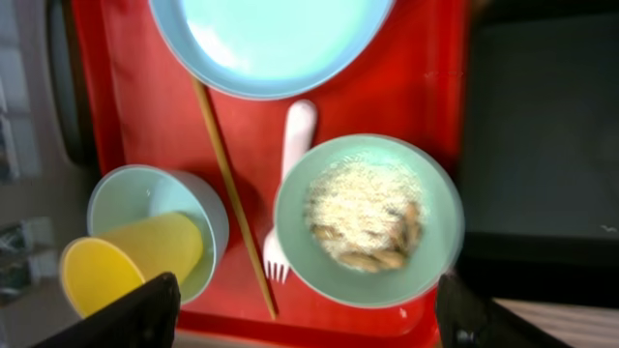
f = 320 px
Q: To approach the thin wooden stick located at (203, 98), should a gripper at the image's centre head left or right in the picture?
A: Left.
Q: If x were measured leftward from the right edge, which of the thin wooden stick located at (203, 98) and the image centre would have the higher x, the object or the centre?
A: The object.
